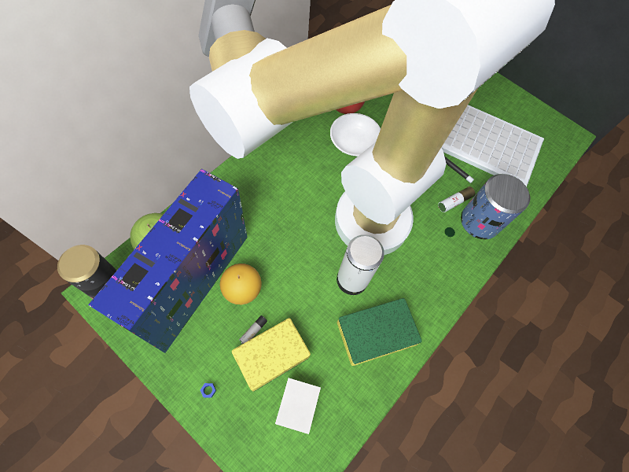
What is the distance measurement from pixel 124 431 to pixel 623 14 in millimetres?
1447

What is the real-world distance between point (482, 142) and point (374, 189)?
1.248 ft

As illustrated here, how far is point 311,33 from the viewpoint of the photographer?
5.997ft

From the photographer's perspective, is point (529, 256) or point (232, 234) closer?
point (232, 234)

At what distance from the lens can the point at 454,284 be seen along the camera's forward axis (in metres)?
0.724

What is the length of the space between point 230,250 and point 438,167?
344 mm

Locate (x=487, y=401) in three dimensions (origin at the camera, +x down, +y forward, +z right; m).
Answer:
(0.491, 1.252, 0.514)

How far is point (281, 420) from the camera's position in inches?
23.01

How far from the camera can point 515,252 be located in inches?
57.49

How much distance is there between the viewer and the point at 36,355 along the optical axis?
1.219 m

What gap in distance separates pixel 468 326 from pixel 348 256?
35.82 inches

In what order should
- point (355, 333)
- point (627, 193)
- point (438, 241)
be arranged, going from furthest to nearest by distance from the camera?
point (627, 193) → point (438, 241) → point (355, 333)

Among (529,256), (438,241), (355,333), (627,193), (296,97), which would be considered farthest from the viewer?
(627,193)

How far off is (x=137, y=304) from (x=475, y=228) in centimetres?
55.4

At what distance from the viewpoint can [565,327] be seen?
1.362 meters

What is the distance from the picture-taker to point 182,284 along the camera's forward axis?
0.569 meters

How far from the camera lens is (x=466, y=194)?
0.776 meters

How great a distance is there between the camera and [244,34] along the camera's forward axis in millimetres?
509

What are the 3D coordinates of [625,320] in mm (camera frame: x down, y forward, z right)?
(277, 1386, 1020)

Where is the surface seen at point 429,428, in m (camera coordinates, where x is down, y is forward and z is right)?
(0.551, 1.211, 0.330)

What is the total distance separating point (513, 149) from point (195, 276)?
648mm

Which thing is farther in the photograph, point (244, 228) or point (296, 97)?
point (244, 228)
